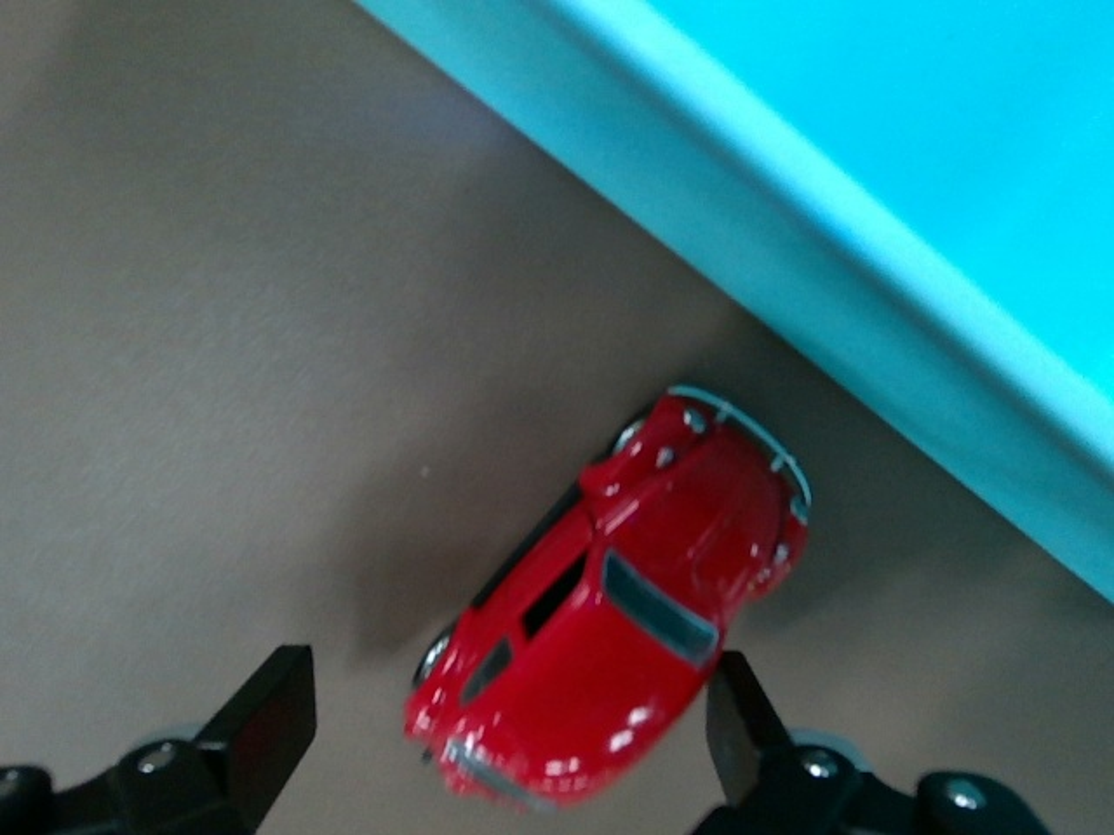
The span of the glossy car at column 589, row 642 along its longest direction is 10cm.
